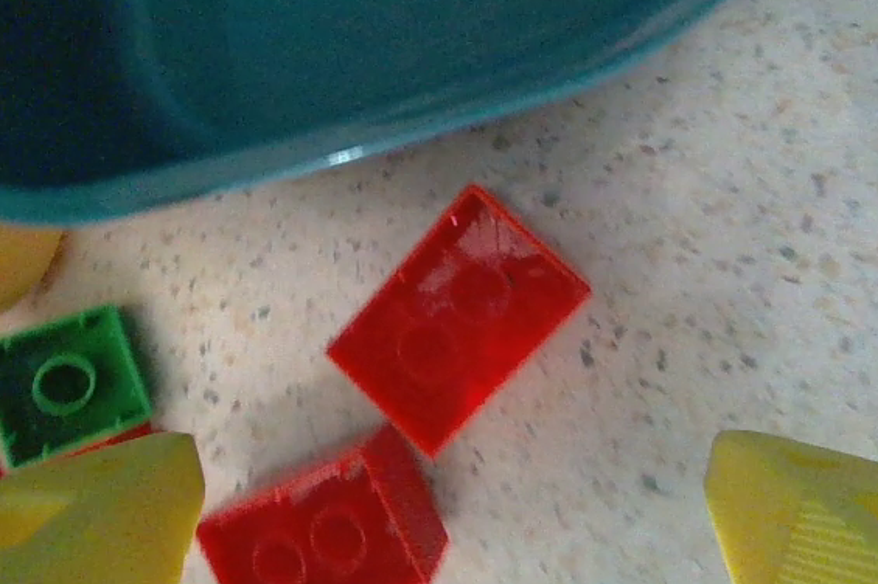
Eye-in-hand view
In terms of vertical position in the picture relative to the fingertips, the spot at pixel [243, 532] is further down.
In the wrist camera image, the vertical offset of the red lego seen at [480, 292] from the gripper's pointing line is 0.9 centimetres up.
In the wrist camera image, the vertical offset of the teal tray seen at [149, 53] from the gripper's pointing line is 4.6 centimetres up.
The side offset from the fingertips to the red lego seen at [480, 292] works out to 0.6 centimetres to the right.
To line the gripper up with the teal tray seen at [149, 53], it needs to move 7.8 centimetres to the left.
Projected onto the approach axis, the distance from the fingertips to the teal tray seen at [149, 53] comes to 9.2 centimetres.
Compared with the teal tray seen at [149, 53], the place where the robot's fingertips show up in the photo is lower.
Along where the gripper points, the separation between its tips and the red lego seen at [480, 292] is 3.5 centimetres.
